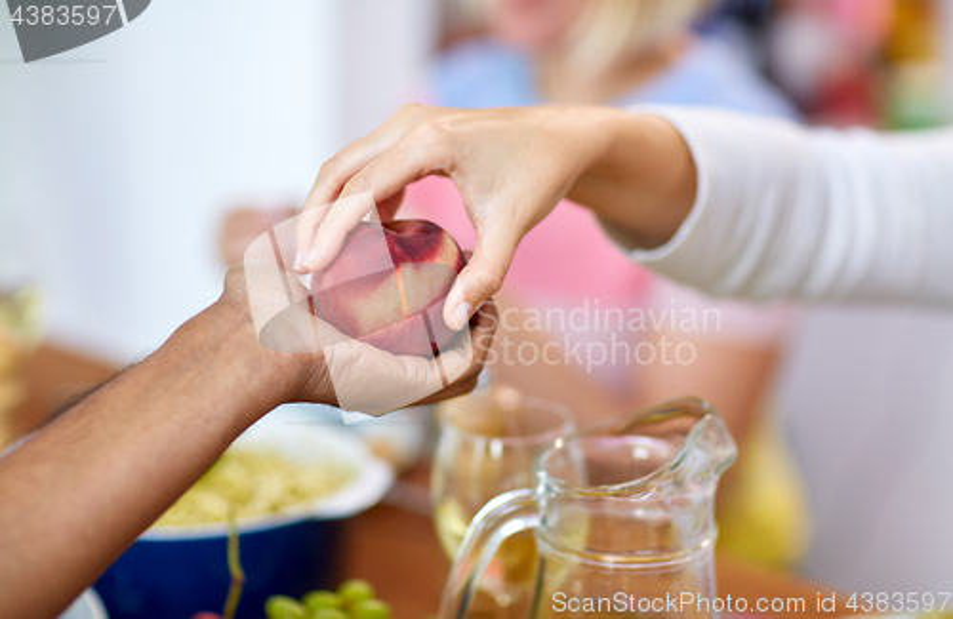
the depth at the glass pitcher? Roughly is fine.
57cm
